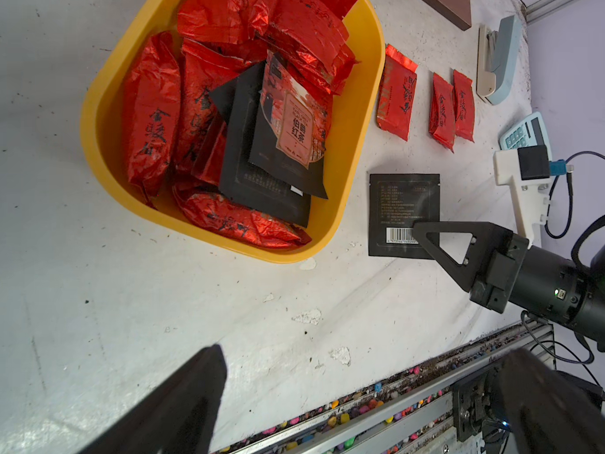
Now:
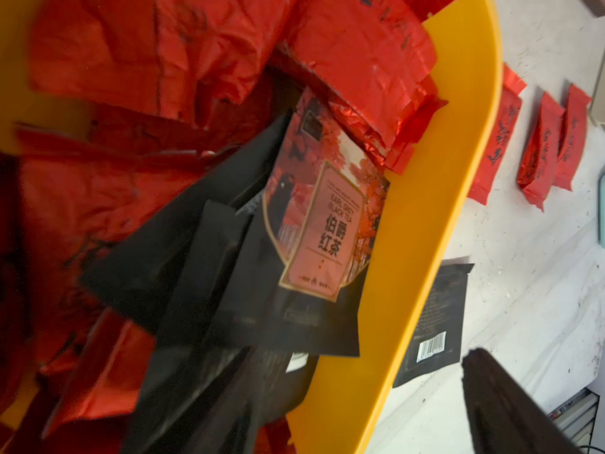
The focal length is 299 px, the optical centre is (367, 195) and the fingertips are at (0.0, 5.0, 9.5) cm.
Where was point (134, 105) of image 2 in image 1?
[218, 40]
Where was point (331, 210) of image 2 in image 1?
[294, 116]
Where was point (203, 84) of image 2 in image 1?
[247, 27]
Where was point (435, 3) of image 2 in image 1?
[343, 9]
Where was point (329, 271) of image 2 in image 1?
[300, 150]
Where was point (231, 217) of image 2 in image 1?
[248, 101]
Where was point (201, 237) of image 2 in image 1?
[236, 102]
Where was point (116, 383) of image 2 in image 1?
[214, 165]
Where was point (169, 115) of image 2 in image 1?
[233, 42]
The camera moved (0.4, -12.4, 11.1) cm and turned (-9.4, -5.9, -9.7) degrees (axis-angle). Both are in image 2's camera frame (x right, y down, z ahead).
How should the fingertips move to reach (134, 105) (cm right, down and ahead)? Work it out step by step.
In image 1: (218, 40)
Lens distortion: small, but non-square pixels can throw off triangulation
Estimated depth ≈ 8.3 cm
Right of the camera = (x - centre x) * depth / focal length = (134 - 367) * 8.3 / 299 = -6.5 cm
Down from the camera = (y - centre y) * depth / focal length = (105 - 195) * 8.3 / 299 = -2.5 cm
Offset = (right, down, depth) - fingertips = (-6.5, -2.5, 8.3) - (0.0, 5.0, 9.5) = (-6.5, -7.5, -1.2) cm
Between the fingers? no
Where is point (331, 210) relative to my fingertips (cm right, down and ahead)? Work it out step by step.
In image 1: (294, 116)
Lens distortion: small
With the camera's turn undone = (294, 116) rotated by (9.4, 5.9, 9.7) degrees = (341, 53)
Parallax in y = 53 - 210 = -157 px
Pixels from centre = 53 - 195 = -142 px
Depth = (focal length * move down - pixels from centre * move ahead) / parallax = (299 * (-12.4) - (-142) * 11.1) / (-157) = (-3707.6 - (-1576.2)) / (-157) = -2131.4 / (-157) = 13.6 cm
Right of the camera = (x - centre x) * depth / focal length = (331 - 367) * 13.6 / 299 = -1.6 cm
Down from the camera = (y - centre y) * depth / focal length = (210 - 195) * 13.6 / 299 = 0.7 cm
Offset = (right, down, depth) - fingertips = (-1.6, 0.7, 13.6) - (0.0, 5.0, 9.5) = (-1.6, -4.3, 4.1) cm
Between the fingers? no
